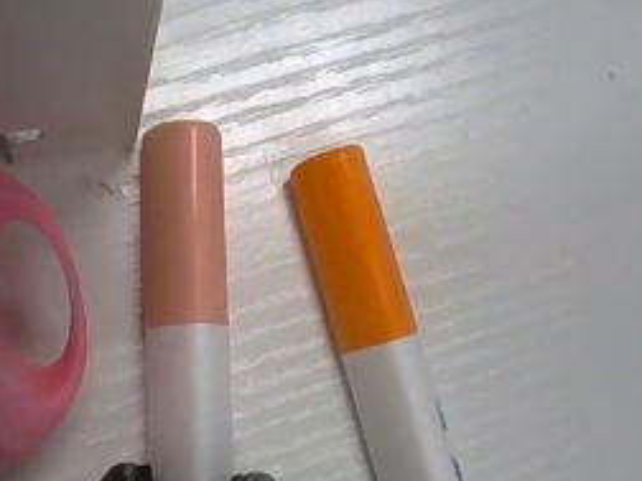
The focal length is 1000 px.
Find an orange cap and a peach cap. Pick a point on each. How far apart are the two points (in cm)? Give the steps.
Orange cap: pixel (340, 212), depth ~ 15.2 cm
Peach cap: pixel (182, 156), depth ~ 14.8 cm
Difference in the image plane ~ 2.5 cm
Depth difference = 15.2 - 14.8 = 0.4 cm
Straight-line distance = sqrt(difference in the image plane**2 + depth difference**2) = sqrt(2.5**2 + 0.4**2) = 2.5 cm
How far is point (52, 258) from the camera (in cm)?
13.1
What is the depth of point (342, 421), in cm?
15.8
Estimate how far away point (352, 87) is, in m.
0.160
